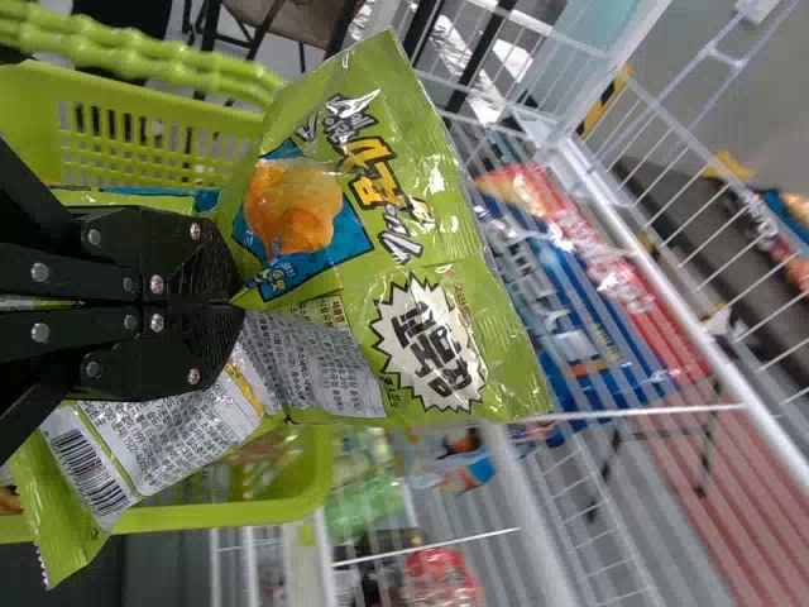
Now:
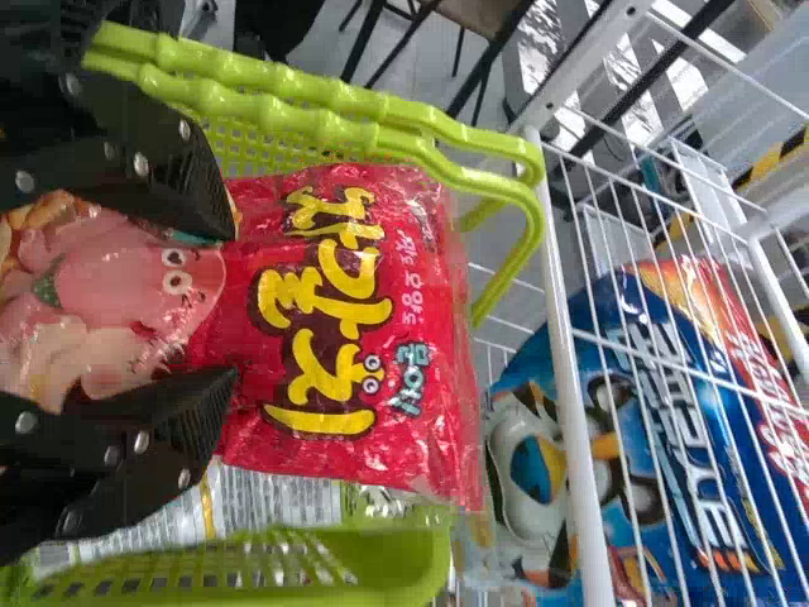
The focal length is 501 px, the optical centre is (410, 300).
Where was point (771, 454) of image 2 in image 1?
[599, 286]
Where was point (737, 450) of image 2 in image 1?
[576, 291]
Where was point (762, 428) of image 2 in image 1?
[589, 271]
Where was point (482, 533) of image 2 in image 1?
[411, 432]
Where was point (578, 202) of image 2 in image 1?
hidden
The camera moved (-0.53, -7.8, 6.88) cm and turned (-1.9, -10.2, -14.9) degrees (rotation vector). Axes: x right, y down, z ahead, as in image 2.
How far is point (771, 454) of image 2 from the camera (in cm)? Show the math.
Match in image 1: (599, 286)
Lens distortion: small
Corrected for the turn = (599, 286) rotated by (1.9, 10.2, 14.9) degrees = (708, 333)
Parallax in y = 333 - 454 = -121 px
Pixels from centre = 333 - 300 = 33 px
Depth = (focal length * move down - pixels from centre * move ahead) / parallax = (501 * (-7.8) - 33 * 6.88) / (-121) = (-3907.8 - 227.04) / (-121) = -4134.84 / (-121) = 34.2 cm
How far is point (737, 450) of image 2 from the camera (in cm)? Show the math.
Match in image 1: (576, 291)
Lens distortion: small
Corrected for the turn = (576, 291) rotated by (1.9, 10.2, 14.9) degrees = (680, 332)
Parallax in y = 332 - 450 = -118 px
Pixels from centre = 332 - 300 = 32 px
Depth = (focal length * move down - pixels from centre * move ahead) / parallax = (501 * (-7.8) - 32 * 6.88) / (-118) = (-3907.8 - 220.16) / (-118) = -4127.96 / (-118) = 35.0 cm
